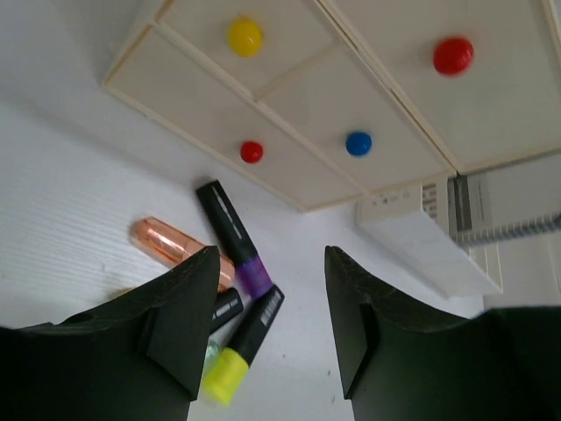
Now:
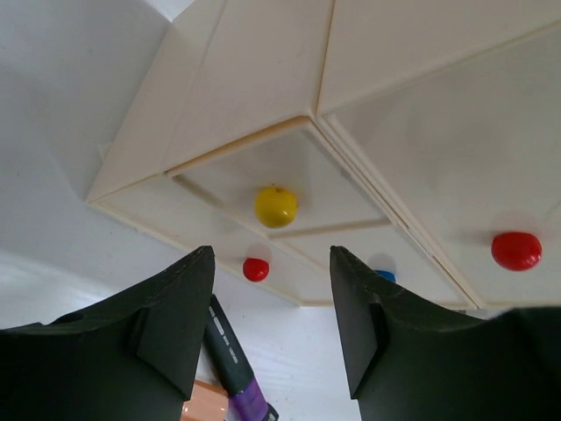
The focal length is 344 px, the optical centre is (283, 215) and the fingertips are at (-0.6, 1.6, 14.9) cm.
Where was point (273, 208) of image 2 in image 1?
[240, 35]
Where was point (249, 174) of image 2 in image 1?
[219, 7]
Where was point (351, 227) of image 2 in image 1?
[313, 61]
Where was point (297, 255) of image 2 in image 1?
[282, 122]
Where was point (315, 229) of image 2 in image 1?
[287, 74]
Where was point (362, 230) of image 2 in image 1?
[321, 62]
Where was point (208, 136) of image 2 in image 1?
out of view
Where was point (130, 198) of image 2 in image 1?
[135, 69]
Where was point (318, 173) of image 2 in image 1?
out of view
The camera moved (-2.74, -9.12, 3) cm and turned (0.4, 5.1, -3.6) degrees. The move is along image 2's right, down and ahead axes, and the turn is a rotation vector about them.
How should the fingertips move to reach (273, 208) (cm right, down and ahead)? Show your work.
In image 1: (240, 35)
Lens distortion: small
Corrected for the turn = (240, 35) rotated by (-0.4, -5.1, 3.6) degrees = (220, 32)
Shift in y = 32 − 208 = -176 px
Pixels from centre = 32 − 215 = -183 px
Depth = (focal length × move down − pixels from centre × move ahead) / shift = (344 × (-9.12) − (-183) × 3) / (-176) = (-3137.28 − (-549)) / (-176) = -2588.28 / (-176) = 14.7 cm
Right of the camera = (x − centre x) × depth / focal length = (273 − 283) × 14.7 / 344 = -0.4 cm
Down from the camera = (y − centre y) × depth / focal length = (208 − 215) × 14.7 / 344 = -0.3 cm
From the fingertips = (right, down, depth) − fingertips = (-0.4, -0.3, 14.7) − (-0.6, 1.6, 14.9) = (0.2, -1.9, -0.2) cm
Is that point where the fingertips would close? maybe
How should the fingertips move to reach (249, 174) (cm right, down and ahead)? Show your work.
In image 1: (219, 7)
Lens distortion: small
Corrected for the turn = (219, 7) rotated by (-0.4, -5.1, 3.6) degrees = (201, 2)
Shift in y = 2 − 174 = -172 px
Pixels from centre = 2 − 215 = -213 px
Depth = (focal length × move down − pixels from centre × move ahead) / shift = (344 × (-9.12) − (-213) × 3) / (-172) = (-3137.28 − (-639)) / (-172) = -2498.28 / (-172) = 14.5 cm
Right of the camera = (x − centre x) × depth / focal length = (249 − 283) × 14.5 / 344 = -1.4 cm
Down from the camera = (y − centre y) × depth / focal length = (174 − 215) × 14.5 / 344 = -1.7 cm
From the fingertips = (right, down, depth) − fingertips = (-1.4, -1.7, 14.5) − (-0.6, 1.6, 14.9) = (-0.8, -3.3, -0.4) cm
Is that point where the fingertips would close? no
